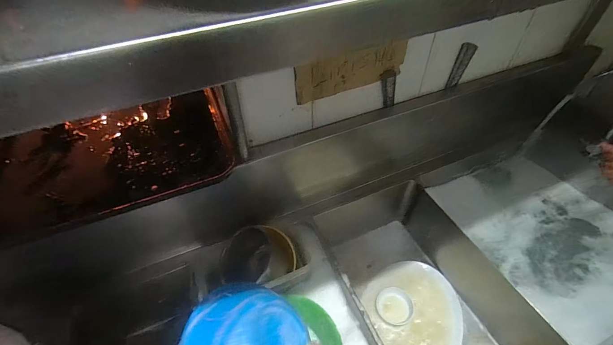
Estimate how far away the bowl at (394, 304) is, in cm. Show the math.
Edges: (393, 286), (393, 325)
Real span ~ 10.8 cm
Span in pixels = 325 - 286 = 39 px
Focal length ~ 300 px
Depth = focal length * real span / span in pixels = 300 * 10.8 / 39 = 83.1 cm
